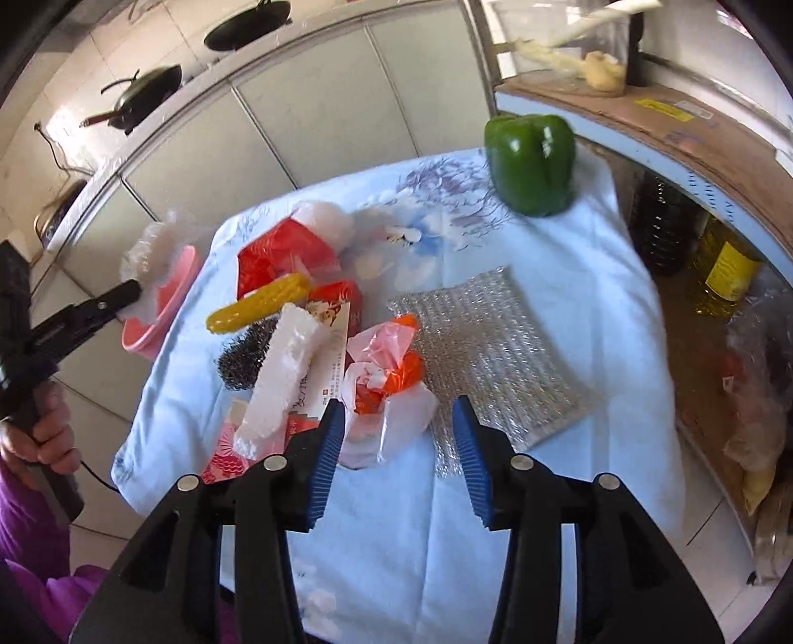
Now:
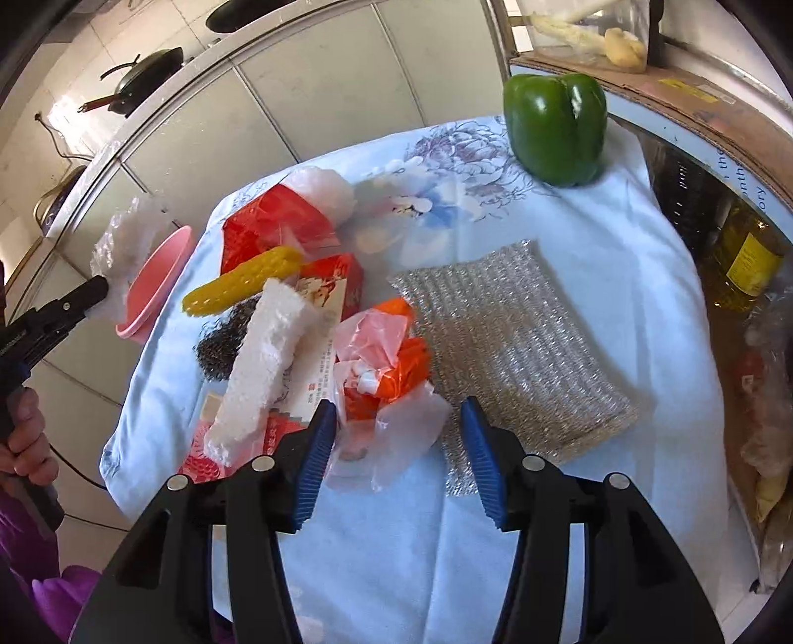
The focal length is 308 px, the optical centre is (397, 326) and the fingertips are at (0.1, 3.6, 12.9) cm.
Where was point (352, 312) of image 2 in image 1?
[357, 329]
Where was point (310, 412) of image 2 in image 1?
[321, 412]
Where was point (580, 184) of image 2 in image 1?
[551, 213]
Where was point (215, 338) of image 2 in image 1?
[234, 352]
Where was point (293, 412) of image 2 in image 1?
[309, 413]
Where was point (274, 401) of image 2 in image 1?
[293, 404]
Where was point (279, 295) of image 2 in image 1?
[296, 317]
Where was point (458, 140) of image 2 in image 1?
[444, 172]
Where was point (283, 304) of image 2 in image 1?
[300, 324]
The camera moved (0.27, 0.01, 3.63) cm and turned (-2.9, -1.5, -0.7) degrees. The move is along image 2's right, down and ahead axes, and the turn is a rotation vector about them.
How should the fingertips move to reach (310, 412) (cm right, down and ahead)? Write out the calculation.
In image 1: (321, 412)
Lens distortion: too large to triangulate
Depth by eye ≈ 13.9 cm
Right of the camera ≈ -4.2 cm
Down from the camera ≈ 4.1 cm
Offset = (right, down, depth) - fingertips = (-4.2, 4.1, 13.9) - (0.1, 3.6, 12.9) = (-4.3, 0.5, 1.0) cm
If I closed now, would that point be between the fingertips? maybe
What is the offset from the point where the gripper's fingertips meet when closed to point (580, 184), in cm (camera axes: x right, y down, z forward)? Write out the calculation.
In image 1: (551, 213)
Lens distortion: too large to triangulate
Depth by eye ≈ 18.0 cm
Right of the camera ≈ 13.5 cm
Down from the camera ≈ -10.6 cm
Offset = (right, down, depth) - fingertips = (13.5, -10.6, 18.0) - (0.1, 3.6, 12.9) = (13.4, -14.2, 5.1) cm
If I closed now, would that point be between the fingertips? no
